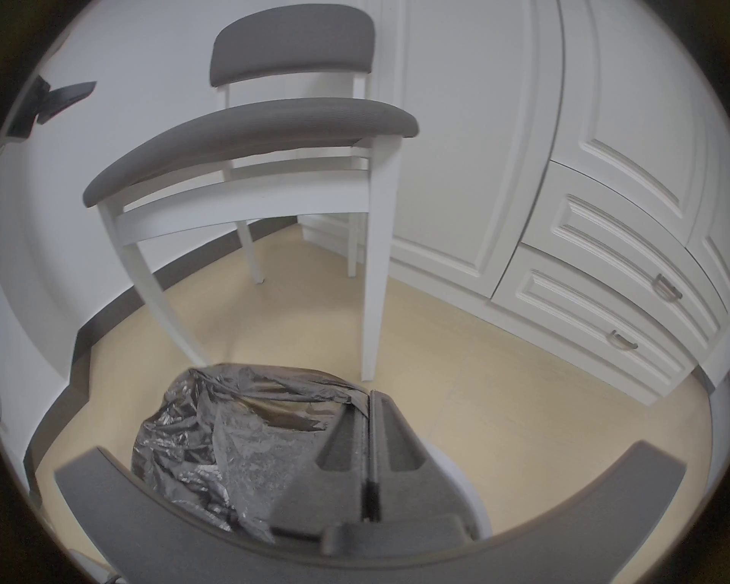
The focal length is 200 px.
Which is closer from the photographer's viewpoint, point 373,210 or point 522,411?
point 373,210

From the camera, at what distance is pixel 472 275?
1.581ft

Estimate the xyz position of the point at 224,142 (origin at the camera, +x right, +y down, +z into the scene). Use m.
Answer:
(-0.100, -0.107, 0.100)

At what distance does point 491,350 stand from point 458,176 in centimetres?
43.5

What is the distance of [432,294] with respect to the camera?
0.609 meters

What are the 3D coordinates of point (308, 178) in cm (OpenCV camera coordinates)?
(-4.7, -9.6, 14.9)

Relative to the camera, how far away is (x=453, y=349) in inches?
18.23

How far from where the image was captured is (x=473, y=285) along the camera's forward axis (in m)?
0.495

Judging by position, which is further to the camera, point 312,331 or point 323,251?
point 323,251

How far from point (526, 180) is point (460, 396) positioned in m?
0.470

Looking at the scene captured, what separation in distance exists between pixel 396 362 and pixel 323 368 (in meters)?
0.166

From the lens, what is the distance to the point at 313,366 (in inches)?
16.50

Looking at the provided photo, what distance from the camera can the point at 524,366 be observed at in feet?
1.353

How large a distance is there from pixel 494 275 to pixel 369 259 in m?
0.397

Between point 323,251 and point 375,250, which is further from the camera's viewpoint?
point 323,251

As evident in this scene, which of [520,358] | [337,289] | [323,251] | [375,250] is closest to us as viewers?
[375,250]

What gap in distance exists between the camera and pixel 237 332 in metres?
0.475

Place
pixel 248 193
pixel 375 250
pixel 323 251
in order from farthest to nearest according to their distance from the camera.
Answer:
pixel 323 251 > pixel 375 250 > pixel 248 193

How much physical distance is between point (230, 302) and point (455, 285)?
0.700 metres

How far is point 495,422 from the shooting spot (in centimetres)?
31.7

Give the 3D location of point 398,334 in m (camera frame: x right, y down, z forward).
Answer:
(0.088, 0.107, 0.500)

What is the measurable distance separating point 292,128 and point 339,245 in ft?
2.150

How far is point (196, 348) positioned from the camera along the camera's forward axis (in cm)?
28.9
